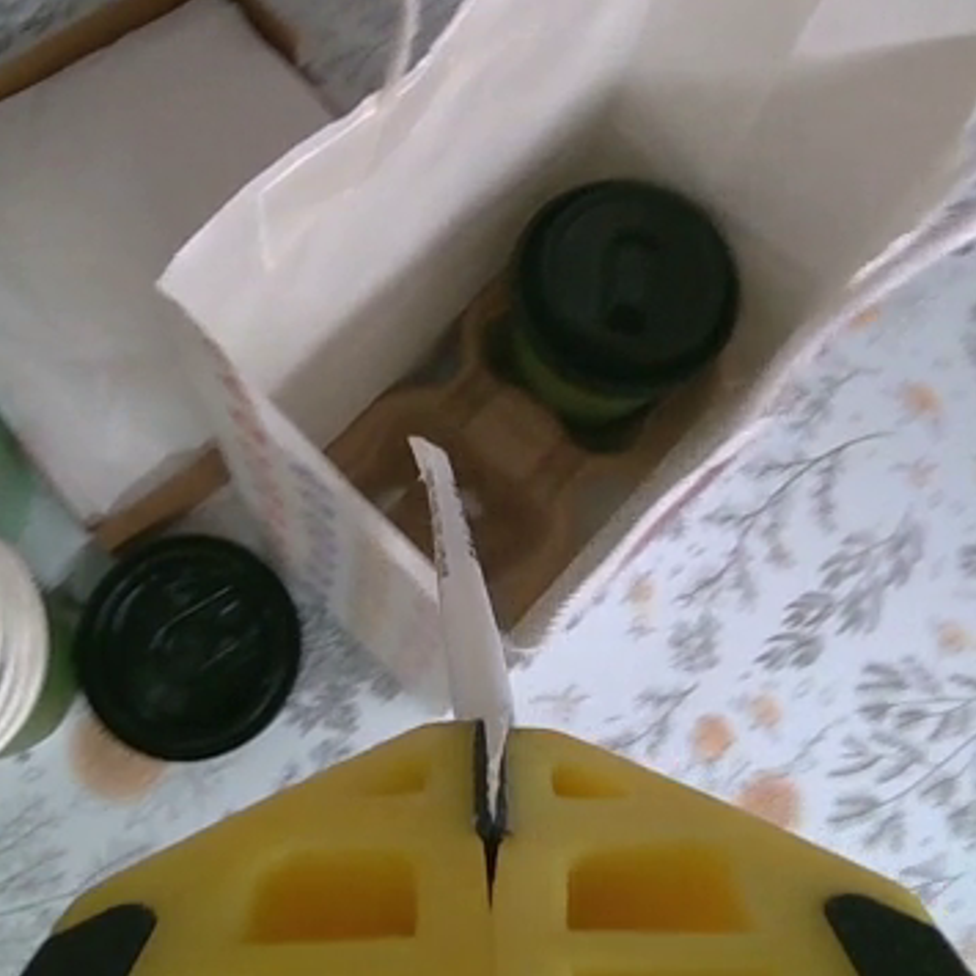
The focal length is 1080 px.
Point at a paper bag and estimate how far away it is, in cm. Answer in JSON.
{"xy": [713, 37], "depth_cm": 35.1}
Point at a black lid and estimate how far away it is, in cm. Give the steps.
Position in the image: (188, 647)
Edge pixels: (144, 752), (233, 545)
Span in the image = √((233 - 144)² + (752 - 545)²) = 225 px
Actual span ≈ 8.9 cm
Depth = focal length × actual span / span in the image = 1080 × 8.9 / 225 = 42.7 cm
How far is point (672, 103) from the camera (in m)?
0.394
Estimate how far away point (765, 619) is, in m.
0.492
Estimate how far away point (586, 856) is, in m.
0.071
